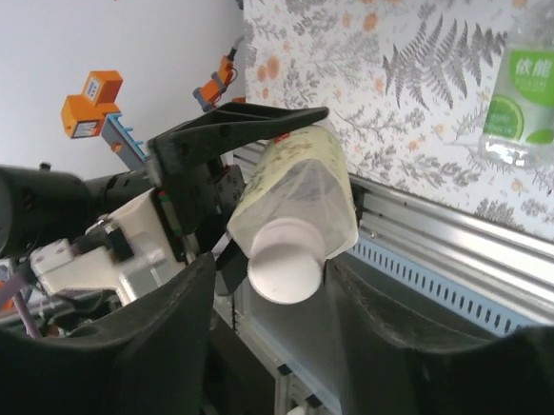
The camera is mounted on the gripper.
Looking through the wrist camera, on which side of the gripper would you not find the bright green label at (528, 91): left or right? Left
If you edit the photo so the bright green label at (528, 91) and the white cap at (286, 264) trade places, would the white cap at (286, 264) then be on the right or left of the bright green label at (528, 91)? Right
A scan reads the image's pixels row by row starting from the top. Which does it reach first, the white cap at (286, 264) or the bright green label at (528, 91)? The bright green label
